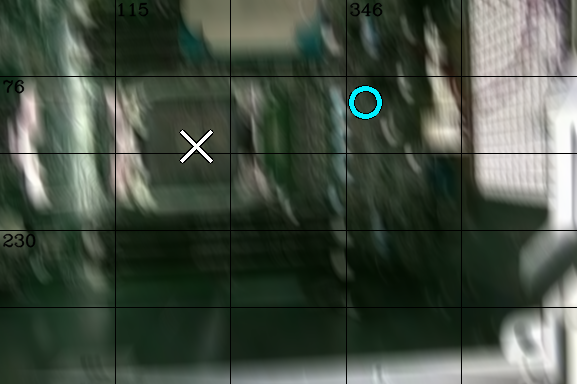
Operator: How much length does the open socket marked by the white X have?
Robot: 13.7 centimeters
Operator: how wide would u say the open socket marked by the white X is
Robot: 7.1 centimeters
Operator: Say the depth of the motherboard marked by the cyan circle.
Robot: 31.2 centimeters
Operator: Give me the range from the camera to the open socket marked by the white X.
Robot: 30.6 centimeters
